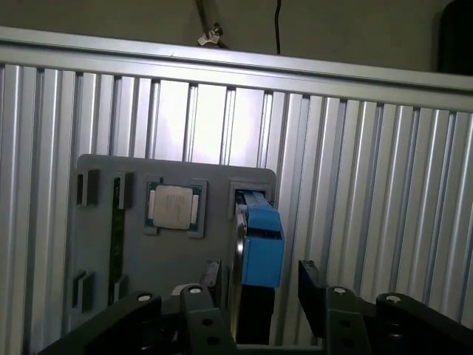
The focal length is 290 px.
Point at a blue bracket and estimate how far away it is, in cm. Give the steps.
Position in the image: (263, 253)
Opposite edges: (246, 239), (284, 239)
Span in the image = 284 - 246 = 38 px
Actual span ≈ 2.1 cm
Distance = focal length · actual span / span in the image = 290 · 2.1 / 38 = 16.0 cm
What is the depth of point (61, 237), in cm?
30.7
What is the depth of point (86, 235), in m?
0.30
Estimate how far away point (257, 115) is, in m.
0.30
